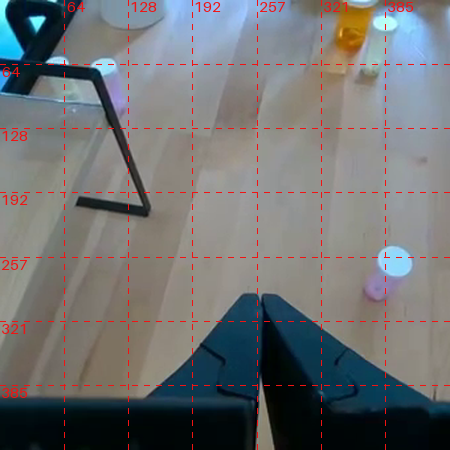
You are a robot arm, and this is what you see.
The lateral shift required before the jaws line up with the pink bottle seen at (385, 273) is 0.117 m right.
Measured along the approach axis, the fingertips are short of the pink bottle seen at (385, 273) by 0.207 m.
